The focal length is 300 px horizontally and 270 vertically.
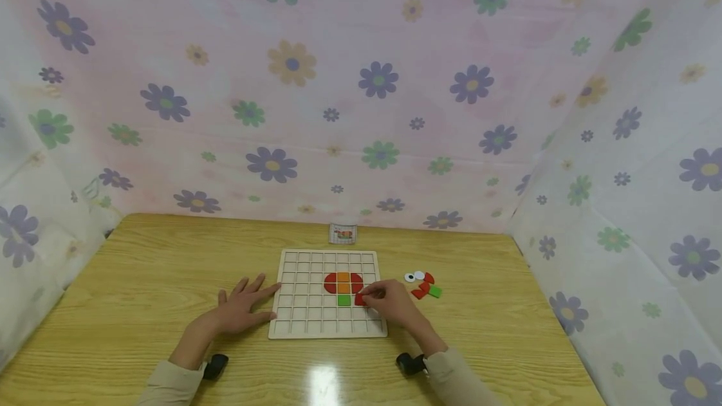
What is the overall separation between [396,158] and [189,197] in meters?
0.468

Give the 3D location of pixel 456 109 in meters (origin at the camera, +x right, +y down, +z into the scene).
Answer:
(0.167, -0.180, 0.532)

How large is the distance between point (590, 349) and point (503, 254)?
0.277m

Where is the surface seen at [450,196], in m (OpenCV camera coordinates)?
(0.207, -0.015, 0.701)

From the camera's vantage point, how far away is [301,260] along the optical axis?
681 millimetres

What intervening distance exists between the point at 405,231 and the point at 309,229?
252 millimetres

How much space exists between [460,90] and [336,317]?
0.512 metres

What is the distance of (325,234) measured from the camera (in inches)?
29.68

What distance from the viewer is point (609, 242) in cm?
56.4

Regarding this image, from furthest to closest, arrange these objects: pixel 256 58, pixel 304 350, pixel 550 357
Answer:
pixel 550 357
pixel 304 350
pixel 256 58

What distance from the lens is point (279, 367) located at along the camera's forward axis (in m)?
0.503

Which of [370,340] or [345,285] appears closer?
[370,340]

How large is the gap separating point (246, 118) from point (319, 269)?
372 millimetres

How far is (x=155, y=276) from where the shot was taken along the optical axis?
1.973 ft

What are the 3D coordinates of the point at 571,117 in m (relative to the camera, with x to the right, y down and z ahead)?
(0.458, -0.206, 0.660)

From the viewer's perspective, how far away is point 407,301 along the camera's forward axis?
539 millimetres

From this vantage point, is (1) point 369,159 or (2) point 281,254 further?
(2) point 281,254

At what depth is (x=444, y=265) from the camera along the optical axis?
0.730m

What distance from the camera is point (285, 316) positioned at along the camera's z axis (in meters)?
0.574

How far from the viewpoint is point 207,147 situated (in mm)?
567

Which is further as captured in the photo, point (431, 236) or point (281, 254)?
point (431, 236)

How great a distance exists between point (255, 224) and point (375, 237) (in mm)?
306

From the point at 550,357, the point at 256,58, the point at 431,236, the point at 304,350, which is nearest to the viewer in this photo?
the point at 256,58
